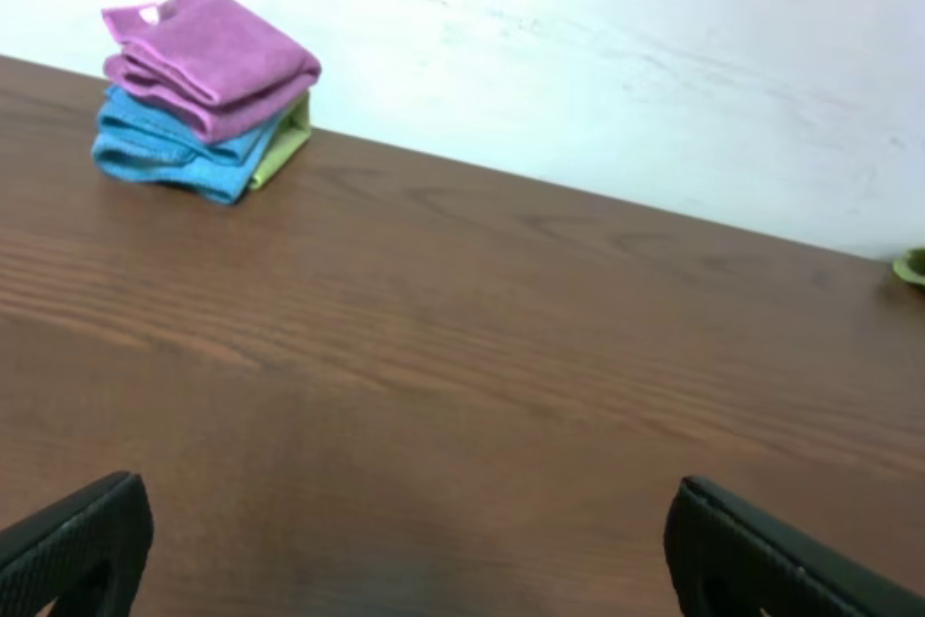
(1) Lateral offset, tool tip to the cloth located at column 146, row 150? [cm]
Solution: left: 19.2 cm
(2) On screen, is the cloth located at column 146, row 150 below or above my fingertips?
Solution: above
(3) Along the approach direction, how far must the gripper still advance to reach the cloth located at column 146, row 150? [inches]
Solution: about 14.0 in
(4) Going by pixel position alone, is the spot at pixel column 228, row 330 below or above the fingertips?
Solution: above
